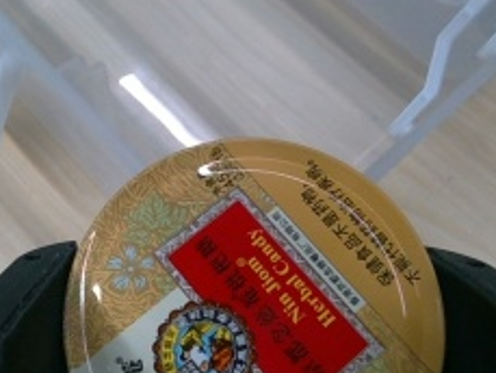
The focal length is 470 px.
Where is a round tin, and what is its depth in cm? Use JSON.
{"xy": [254, 326], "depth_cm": 8.0}
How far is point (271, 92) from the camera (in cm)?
28.5
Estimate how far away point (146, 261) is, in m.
0.081
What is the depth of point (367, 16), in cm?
30.7
